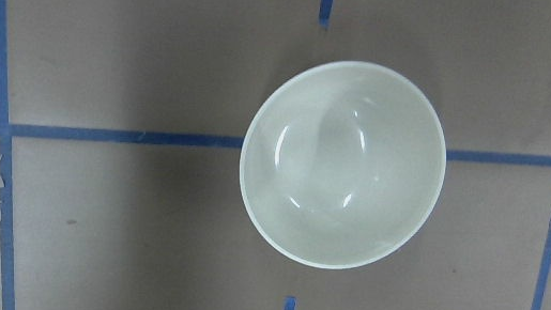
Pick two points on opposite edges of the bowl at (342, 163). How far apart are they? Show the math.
Physical size ≈ 16.8 cm
Edge pixels: (342, 62), (342, 267)
Size in pixels = 267 − 62 = 205 px
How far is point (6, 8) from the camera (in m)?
0.392
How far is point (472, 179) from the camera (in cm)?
47.1
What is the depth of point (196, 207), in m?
0.448
